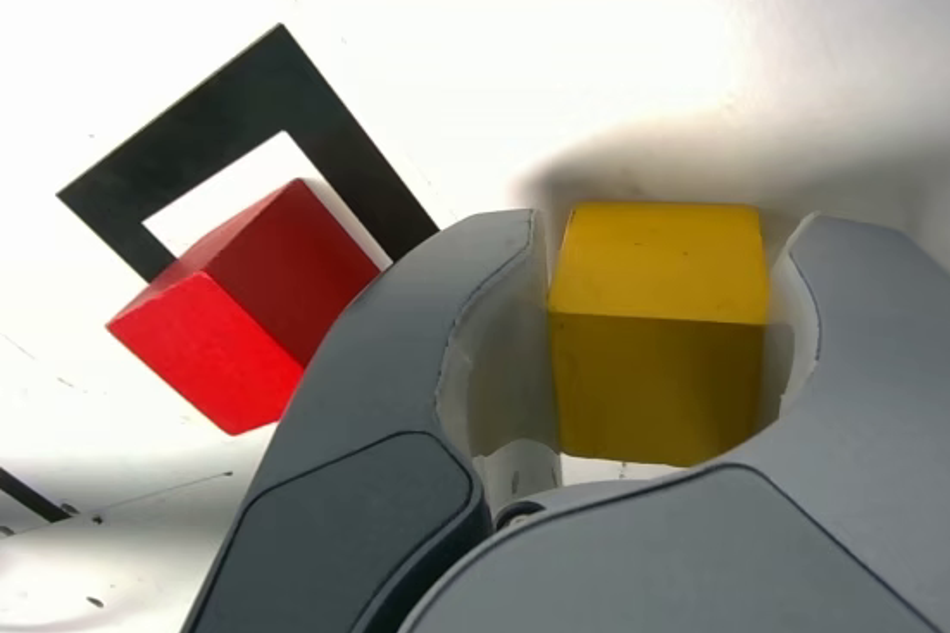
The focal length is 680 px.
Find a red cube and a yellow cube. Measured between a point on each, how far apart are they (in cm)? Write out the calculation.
Red cube: pixel (240, 302), depth ≈ 13.8 cm
Yellow cube: pixel (656, 345), depth ≈ 11.8 cm
Offset across the image ≈ 8.3 cm
Depth offset = 13.8 - 11.8 = 2.0 cm
Total distance = √(offset across the image² + depth offset²) = √(8.3² + 2.0²) = 8.5 cm
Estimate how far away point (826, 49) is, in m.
0.12
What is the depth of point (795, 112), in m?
0.13
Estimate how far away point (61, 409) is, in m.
0.25
